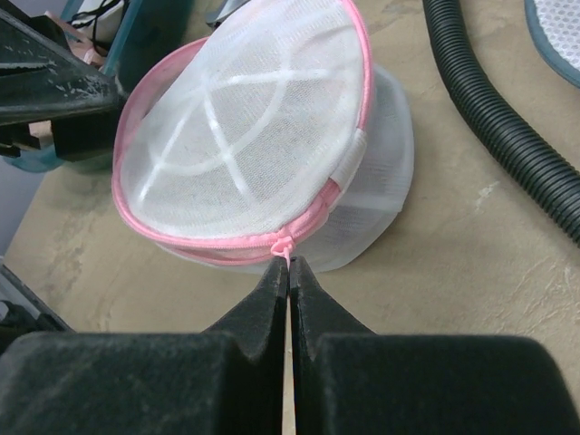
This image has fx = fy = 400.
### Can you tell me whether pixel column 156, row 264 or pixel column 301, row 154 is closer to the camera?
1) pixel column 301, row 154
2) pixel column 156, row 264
1) pixel column 301, row 154

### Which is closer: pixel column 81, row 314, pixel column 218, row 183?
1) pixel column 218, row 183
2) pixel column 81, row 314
1) pixel column 218, row 183

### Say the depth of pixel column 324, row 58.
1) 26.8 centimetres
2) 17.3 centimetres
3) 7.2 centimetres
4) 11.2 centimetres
2) 17.3 centimetres

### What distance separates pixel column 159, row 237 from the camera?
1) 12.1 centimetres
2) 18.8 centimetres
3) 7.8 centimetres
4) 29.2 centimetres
2) 18.8 centimetres

